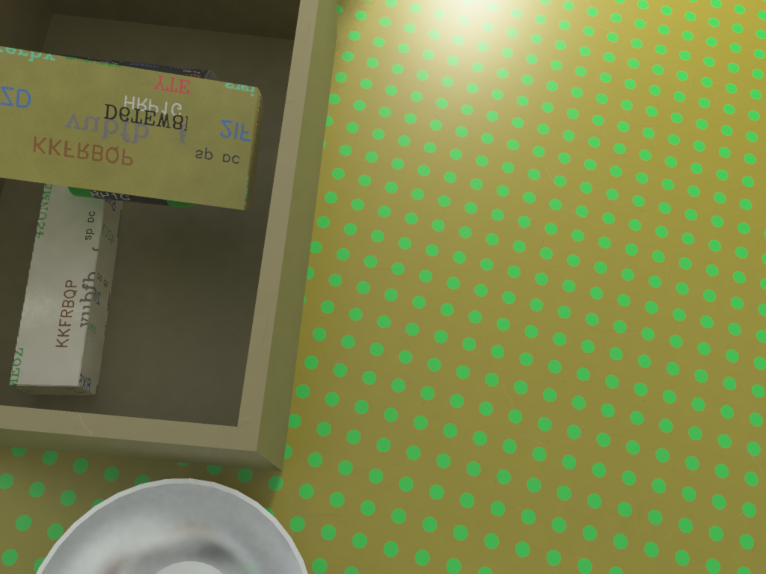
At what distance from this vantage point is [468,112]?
0.604 metres

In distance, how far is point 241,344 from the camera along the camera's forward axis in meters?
0.524

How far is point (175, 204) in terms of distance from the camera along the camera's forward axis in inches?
19.36

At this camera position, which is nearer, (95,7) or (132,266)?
(132,266)

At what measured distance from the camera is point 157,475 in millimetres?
493

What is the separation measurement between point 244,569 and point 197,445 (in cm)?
17.8

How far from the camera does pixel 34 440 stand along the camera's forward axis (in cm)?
40.1

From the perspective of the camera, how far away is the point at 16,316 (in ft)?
1.705

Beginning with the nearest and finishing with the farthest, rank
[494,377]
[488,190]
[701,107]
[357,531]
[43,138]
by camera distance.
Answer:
1. [43,138]
2. [357,531]
3. [494,377]
4. [488,190]
5. [701,107]

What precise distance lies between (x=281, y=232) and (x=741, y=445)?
392 mm

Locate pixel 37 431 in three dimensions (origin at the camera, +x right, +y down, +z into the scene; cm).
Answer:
(-16.8, 7.0, 33.5)

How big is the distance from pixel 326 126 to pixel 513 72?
17.7cm

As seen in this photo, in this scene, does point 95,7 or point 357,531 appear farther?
point 95,7

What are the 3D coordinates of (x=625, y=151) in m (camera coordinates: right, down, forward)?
(0.212, -0.118, 0.601)

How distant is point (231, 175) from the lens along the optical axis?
0.411 m

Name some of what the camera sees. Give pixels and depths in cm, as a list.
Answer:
- box (67, 295): 48.8 cm

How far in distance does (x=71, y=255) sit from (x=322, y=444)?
228 mm

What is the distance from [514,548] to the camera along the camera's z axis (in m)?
0.493
